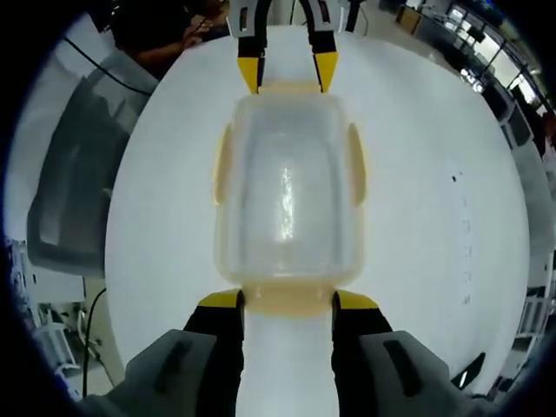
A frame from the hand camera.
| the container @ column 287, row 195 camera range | 7.9 in |
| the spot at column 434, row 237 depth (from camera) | 7.5 in |
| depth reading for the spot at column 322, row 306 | 4.6 in |
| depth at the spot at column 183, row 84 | 10.3 in |
